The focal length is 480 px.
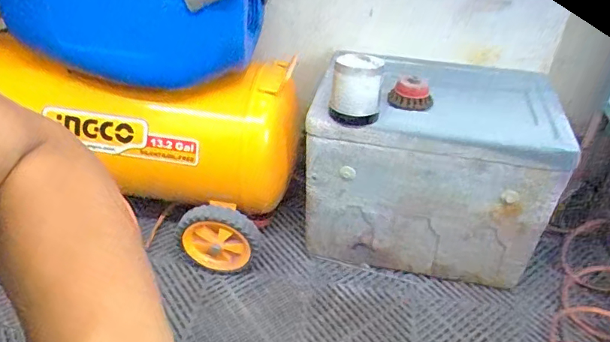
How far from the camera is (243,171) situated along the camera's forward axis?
2.894 feet

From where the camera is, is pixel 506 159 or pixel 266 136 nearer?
pixel 506 159

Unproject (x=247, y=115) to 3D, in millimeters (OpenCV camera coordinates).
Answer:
(-104, -101, 865)

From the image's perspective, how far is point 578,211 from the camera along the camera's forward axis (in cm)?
100.4

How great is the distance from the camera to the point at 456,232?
33.72 inches

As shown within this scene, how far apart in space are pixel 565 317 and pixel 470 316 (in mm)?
156

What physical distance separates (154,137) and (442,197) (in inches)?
19.91

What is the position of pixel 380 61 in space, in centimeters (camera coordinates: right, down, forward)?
(11.7, -17.0, 73.8)

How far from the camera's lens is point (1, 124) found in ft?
0.800

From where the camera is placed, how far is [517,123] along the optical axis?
2.876 ft

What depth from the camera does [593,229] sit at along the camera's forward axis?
37.57 inches

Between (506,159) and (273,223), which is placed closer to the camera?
(506,159)

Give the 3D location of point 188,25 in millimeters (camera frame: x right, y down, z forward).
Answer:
(-187, -234, 768)

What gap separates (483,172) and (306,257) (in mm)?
386

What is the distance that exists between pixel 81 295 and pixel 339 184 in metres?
0.646

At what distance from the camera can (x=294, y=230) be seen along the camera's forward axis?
3.343 ft

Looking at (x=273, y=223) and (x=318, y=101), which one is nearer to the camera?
(x=318, y=101)

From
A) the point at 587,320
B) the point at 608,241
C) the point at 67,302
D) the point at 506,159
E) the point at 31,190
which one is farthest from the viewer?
the point at 608,241

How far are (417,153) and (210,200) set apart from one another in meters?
0.401

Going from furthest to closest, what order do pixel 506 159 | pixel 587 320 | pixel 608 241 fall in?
pixel 608 241 → pixel 587 320 → pixel 506 159

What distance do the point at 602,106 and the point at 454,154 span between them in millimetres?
387

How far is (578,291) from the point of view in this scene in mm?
904

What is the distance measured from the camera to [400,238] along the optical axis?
0.893 m
